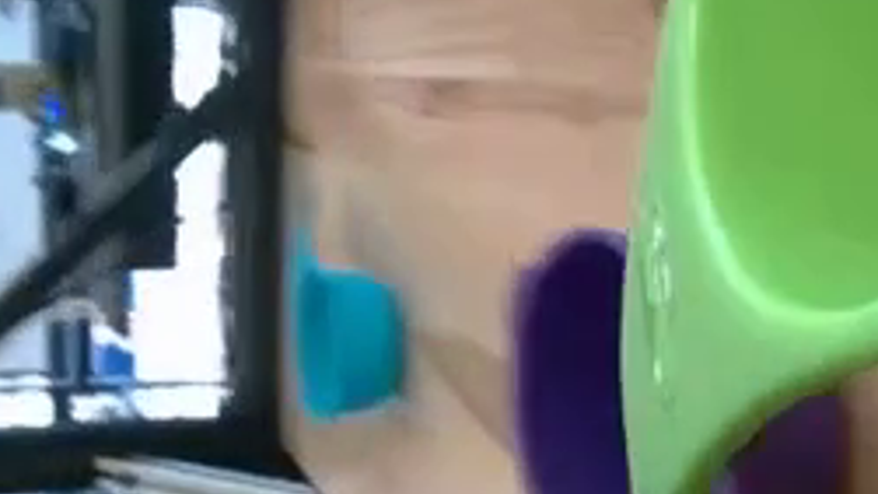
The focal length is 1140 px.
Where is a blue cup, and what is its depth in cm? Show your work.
Pixel: (344, 303)
Endpoints: (348, 271), (348, 411)
Size in the image = 411 - 271 = 140 px
True size: about 6.0 cm
Distance from the camera = focal length * true size / size in the image = 1140 * 6.0 / 140 = 48.9 cm
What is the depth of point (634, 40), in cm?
30.8
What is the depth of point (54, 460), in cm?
67.1
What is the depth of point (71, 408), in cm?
68.3
